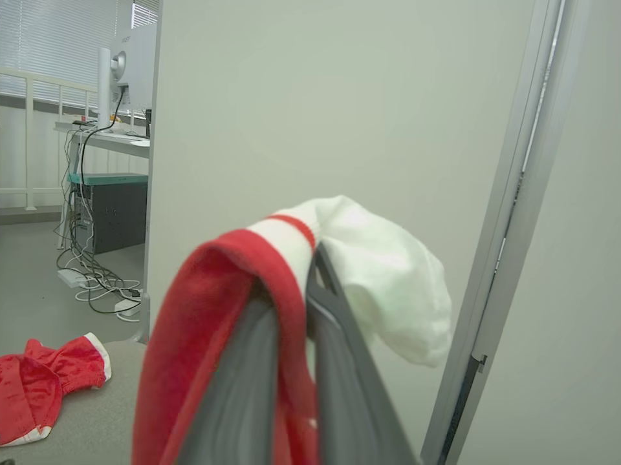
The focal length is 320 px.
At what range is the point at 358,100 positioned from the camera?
0.65 meters

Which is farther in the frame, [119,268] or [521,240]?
[119,268]

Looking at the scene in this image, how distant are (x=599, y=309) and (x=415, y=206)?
31.5 cm

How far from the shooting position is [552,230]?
494 millimetres

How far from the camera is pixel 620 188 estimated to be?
44.4 centimetres

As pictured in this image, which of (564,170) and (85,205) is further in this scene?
(85,205)

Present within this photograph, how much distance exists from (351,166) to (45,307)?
4.896 ft

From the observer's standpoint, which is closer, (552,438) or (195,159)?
(552,438)

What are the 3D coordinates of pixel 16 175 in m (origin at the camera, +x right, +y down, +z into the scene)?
(-2.248, -0.438, 2.271)

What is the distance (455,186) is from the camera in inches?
22.26

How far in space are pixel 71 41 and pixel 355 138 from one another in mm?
2839

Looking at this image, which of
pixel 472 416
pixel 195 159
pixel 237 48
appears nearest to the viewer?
pixel 472 416

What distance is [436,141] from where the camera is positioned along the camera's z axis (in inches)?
22.68

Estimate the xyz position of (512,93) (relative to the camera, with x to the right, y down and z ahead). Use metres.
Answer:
(0.324, -0.225, 0.508)

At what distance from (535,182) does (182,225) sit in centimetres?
90.5

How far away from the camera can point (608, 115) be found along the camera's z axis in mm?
446

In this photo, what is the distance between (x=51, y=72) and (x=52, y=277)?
170.6 cm

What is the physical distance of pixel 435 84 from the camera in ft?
1.86

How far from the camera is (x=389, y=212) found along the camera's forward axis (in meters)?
0.63

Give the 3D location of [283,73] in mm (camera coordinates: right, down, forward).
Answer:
(-64, -375, 735)

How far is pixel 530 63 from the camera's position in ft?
1.62

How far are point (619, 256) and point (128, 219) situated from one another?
233.7 centimetres

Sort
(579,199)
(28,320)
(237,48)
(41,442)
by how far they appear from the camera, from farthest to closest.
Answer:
(28,320)
(237,48)
(579,199)
(41,442)
